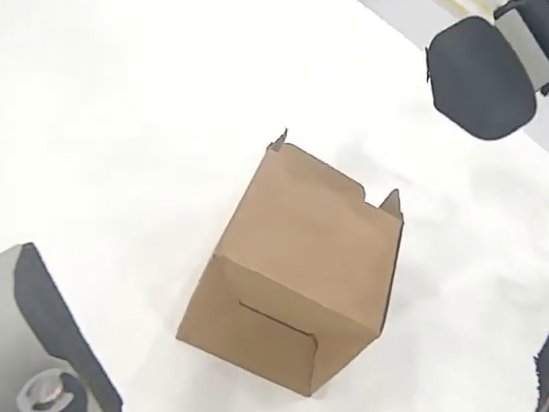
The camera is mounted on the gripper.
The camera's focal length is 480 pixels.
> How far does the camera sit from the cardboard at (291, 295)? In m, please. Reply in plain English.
The cardboard at (291, 295) has a depth from the camera of 0.206 m.
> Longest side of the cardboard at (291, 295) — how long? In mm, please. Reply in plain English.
The overall length of the cardboard at (291, 295) works out to 115 mm.
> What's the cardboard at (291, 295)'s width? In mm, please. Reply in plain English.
The width across the cardboard at (291, 295) works out to 80 mm.
